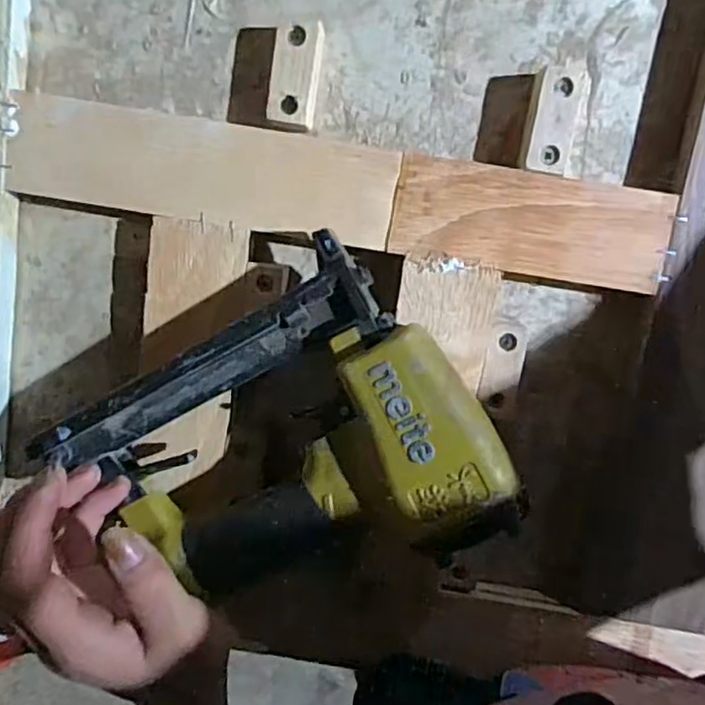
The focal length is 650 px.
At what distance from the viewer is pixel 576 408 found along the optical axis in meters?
0.364

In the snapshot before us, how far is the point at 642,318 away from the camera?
1.119ft

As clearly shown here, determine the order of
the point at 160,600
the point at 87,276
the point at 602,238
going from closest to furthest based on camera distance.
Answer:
the point at 160,600, the point at 602,238, the point at 87,276

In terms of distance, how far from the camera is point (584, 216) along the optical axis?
1.072 ft

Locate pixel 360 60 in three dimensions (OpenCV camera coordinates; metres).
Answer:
(0.004, -0.152, 0.337)

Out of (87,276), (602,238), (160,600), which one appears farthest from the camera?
(87,276)

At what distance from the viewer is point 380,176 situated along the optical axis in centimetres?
32.8

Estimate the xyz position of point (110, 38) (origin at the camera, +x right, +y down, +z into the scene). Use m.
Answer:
(-0.128, -0.166, 0.342)

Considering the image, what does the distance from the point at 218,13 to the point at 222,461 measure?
0.239m

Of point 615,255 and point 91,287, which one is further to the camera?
point 91,287

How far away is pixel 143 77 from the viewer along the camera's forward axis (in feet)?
1.128

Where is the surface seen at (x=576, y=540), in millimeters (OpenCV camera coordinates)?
(129, 108, 371)

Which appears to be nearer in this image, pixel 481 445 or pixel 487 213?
pixel 481 445

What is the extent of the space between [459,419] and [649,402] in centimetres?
12.8

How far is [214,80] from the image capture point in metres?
0.342

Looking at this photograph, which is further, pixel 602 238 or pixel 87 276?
pixel 87 276

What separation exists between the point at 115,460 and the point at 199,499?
0.050 metres

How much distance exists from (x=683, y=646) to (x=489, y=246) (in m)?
0.252

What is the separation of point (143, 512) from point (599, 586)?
0.255 meters

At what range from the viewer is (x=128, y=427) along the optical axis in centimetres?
33.6

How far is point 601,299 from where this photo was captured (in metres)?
0.348

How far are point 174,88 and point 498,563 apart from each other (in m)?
0.320

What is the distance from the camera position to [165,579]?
27.0cm
